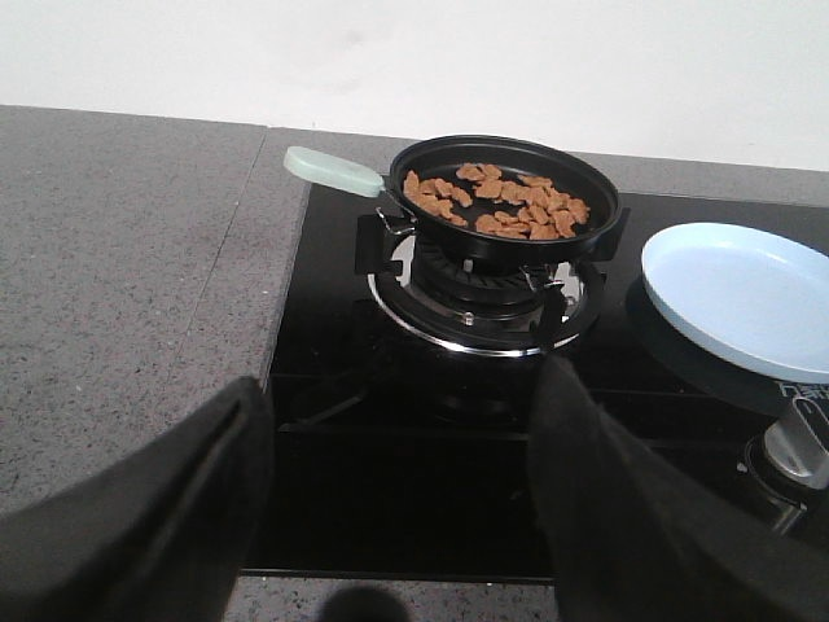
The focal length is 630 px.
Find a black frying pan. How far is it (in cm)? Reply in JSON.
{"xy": [438, 156], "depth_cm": 50.0}
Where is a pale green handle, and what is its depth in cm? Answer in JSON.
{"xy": [317, 167], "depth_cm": 37.6}
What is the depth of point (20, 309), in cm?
43.1
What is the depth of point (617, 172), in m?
0.696
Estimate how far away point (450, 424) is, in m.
0.381
